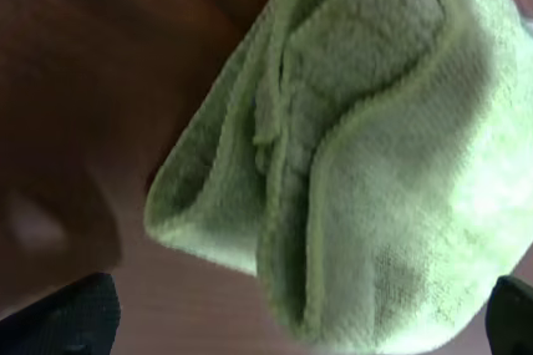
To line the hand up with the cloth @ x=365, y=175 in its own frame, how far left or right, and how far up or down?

Right 2 centimetres, then up 2 centimetres.

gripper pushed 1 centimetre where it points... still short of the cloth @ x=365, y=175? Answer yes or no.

Yes.

